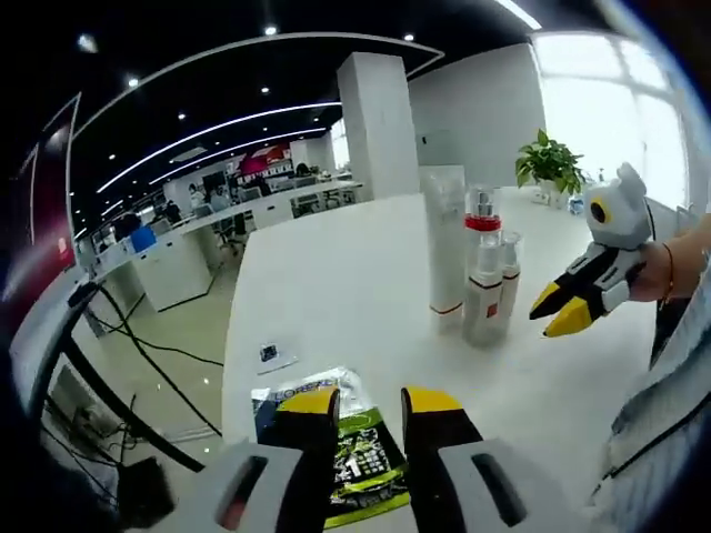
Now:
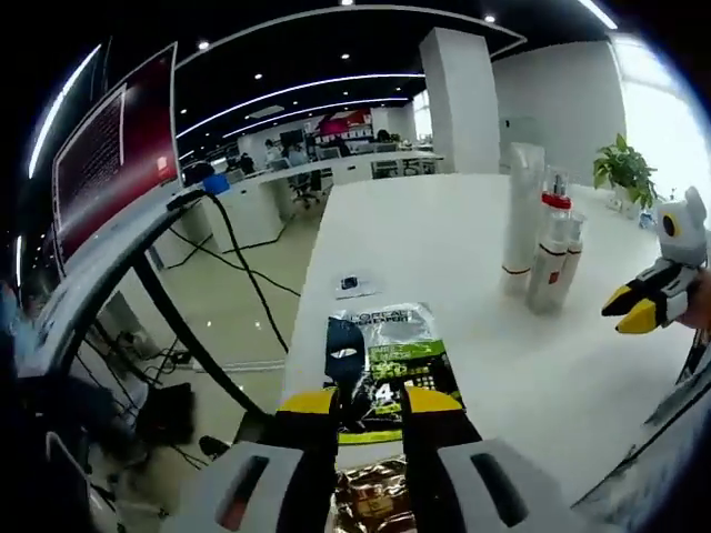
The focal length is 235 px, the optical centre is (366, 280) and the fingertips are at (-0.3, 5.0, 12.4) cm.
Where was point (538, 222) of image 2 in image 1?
[464, 252]
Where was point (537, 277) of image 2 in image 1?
[472, 310]
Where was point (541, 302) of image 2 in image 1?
[480, 333]
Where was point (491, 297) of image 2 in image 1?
[425, 340]
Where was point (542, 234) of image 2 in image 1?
[471, 267]
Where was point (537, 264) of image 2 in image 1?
[470, 297]
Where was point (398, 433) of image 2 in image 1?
[350, 516]
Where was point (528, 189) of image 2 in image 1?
[448, 217]
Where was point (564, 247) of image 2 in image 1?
[498, 276]
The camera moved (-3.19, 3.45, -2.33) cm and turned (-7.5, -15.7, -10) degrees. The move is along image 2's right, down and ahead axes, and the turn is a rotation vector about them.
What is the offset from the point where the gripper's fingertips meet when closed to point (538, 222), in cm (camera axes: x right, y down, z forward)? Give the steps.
In image 1: (464, 252)
Lens distortion: too large to triangulate
Estimated depth ≈ 20.7 cm
Right of the camera ≈ 19.5 cm
Down from the camera ≈ -6.5 cm
From the fingertips = (right, down, depth) - fingertips = (19.5, -6.5, 20.7) - (-0.3, 5.0, 12.4) = (19.8, -11.5, 8.3) cm
Between the fingers? no
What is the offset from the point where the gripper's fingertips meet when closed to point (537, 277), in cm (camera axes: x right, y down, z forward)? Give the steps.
In image 1: (472, 310)
Lens distortion: too large to triangulate
Estimated depth ≈ 21.4 cm
Right of the camera ≈ 19.3 cm
Down from the camera ≈ -0.4 cm
From the fingertips = (right, down, depth) - fingertips = (19.3, -0.4, 21.4) - (-0.3, 5.0, 12.4) = (19.6, -5.4, 9.0) cm
Between the fingers? no
